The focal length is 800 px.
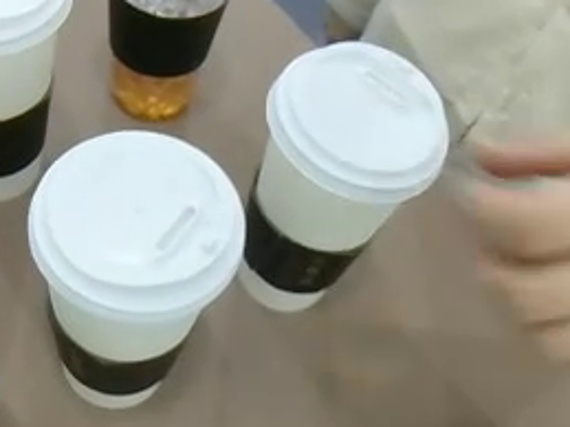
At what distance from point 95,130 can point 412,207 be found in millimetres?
229

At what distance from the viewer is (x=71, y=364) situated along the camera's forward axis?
389 mm

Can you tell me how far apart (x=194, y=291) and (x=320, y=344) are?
0.202 metres

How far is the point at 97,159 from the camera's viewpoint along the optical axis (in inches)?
12.82

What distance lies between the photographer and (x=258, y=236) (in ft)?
1.457

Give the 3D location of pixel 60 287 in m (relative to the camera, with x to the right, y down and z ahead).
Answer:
(-0.087, 0.028, 0.301)

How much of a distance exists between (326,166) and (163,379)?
173 millimetres

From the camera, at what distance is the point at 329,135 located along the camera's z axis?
36.5 cm

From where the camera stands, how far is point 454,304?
53.4 cm

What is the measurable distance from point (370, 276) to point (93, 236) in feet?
0.860

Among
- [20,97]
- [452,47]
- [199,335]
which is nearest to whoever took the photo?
[20,97]

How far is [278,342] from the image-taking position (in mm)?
484

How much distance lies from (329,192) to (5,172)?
207 mm

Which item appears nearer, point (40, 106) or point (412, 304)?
point (40, 106)

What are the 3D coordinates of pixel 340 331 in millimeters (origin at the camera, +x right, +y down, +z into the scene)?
(35, 74, 500)

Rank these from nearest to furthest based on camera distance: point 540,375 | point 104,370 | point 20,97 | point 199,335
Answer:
point 104,370
point 20,97
point 199,335
point 540,375

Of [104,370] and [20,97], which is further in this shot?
[20,97]

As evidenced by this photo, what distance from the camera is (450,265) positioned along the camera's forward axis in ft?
1.808

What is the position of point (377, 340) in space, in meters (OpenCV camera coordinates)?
(0.060, 0.080, 0.503)

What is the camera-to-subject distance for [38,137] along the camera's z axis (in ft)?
1.501

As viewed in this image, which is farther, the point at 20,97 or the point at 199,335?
the point at 199,335

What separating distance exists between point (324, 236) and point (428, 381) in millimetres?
147

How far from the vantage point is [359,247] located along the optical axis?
0.429 m
